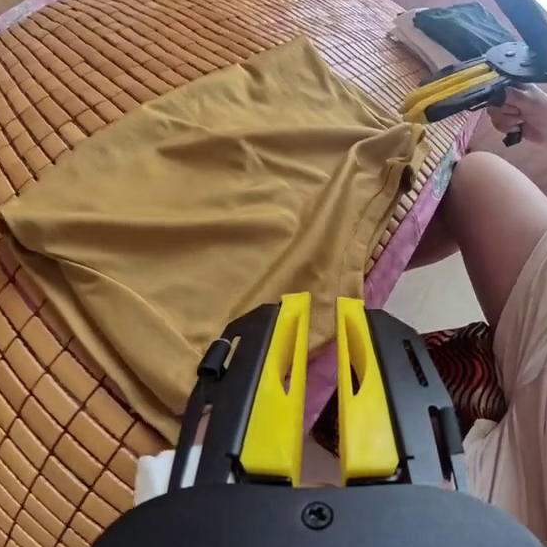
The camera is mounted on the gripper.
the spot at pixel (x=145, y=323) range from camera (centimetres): 21.1
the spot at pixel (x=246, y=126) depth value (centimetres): 30.1
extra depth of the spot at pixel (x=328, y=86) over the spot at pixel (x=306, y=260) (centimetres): 10.8
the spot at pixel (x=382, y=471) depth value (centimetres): 5.3
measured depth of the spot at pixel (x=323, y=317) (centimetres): 24.4
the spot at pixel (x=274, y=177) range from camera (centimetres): 28.6
